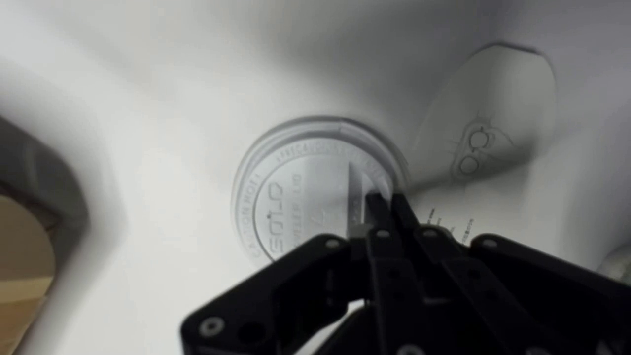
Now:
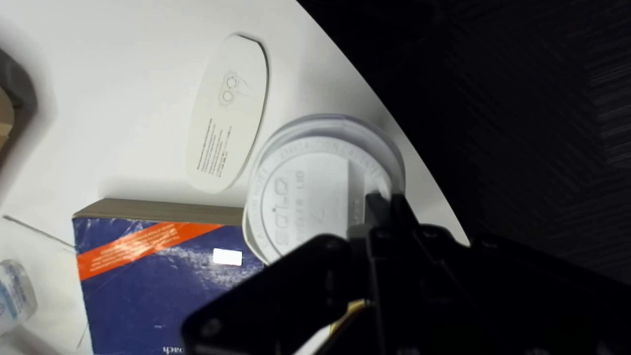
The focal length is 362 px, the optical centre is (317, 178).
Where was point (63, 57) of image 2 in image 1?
[133, 126]
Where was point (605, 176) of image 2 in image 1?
out of view
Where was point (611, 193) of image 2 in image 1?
out of view
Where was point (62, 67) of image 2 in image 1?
[132, 144]
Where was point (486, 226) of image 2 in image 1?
hidden
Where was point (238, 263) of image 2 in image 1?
out of view
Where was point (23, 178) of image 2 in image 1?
[71, 343]
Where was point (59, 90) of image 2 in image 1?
[128, 188]
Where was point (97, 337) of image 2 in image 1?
out of view
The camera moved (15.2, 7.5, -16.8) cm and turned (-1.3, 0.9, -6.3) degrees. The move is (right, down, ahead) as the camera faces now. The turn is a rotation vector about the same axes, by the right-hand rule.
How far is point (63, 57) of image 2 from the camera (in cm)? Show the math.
In image 1: (133, 126)
Lens distortion: small
Corrected for the turn = (133, 126) rotated by (1.3, -0.9, 6.3) degrees = (132, 97)
Parallax in x = 132 - 63 = 69 px
Pixels from centre = 132 - 317 = -185 px
Depth = (focal length * move right - pixels from centre * move ahead) / parallax = (362 * 15.2 - (-185) * (-16.8)) / 69 = (5502.4 - 3108) / 69 = 2394.4 / 69 = 34.7 cm
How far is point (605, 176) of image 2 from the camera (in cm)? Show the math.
In image 1: out of view, so can't triangulate
Depth ≈ 113.6 cm
